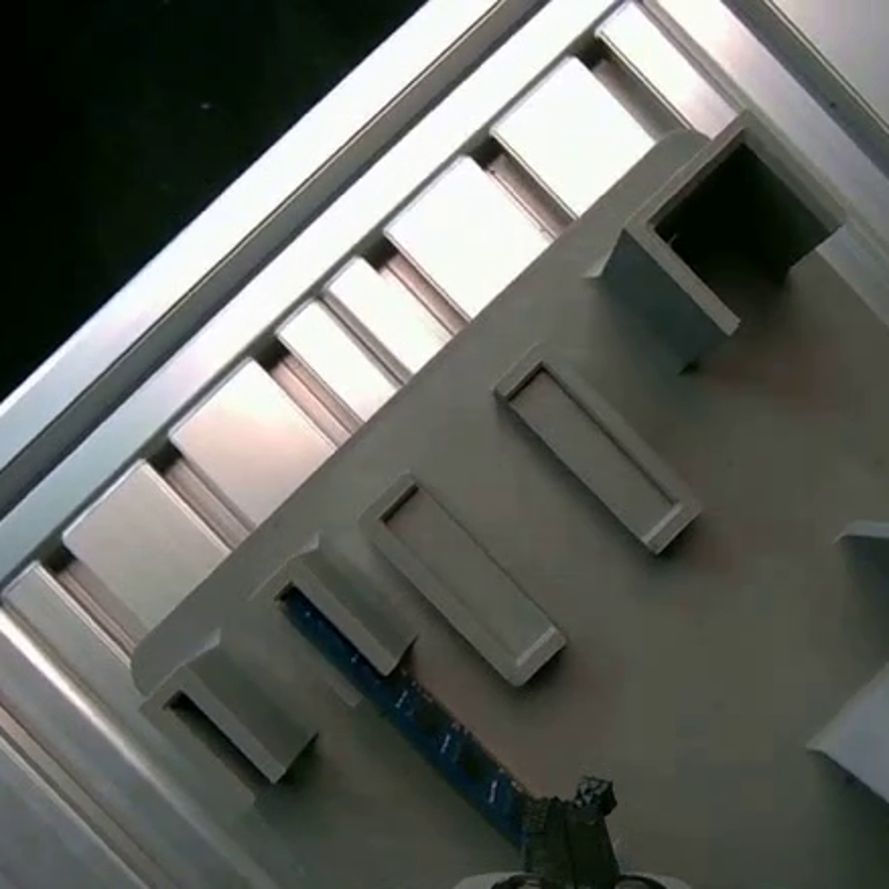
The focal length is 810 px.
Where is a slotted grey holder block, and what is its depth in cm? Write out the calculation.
Pixel: (557, 404)
Edge pixels: (518, 365), (680, 530)
Apparent size = √((680 - 518)² + (530 - 365)²) = 231 px
Real size ≈ 5.7 cm
Depth = focal length × real size / apparent size = 810 × 5.7 / 231 = 20.0 cm
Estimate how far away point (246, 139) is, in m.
1.02
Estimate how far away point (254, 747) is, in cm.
18.5
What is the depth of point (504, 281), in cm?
21.5
